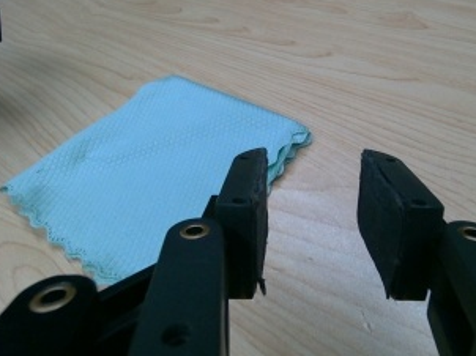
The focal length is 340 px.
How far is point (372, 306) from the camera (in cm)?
13.7
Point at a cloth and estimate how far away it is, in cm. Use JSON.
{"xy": [150, 183], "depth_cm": 19.1}
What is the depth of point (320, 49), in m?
0.256
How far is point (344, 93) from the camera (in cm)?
22.1
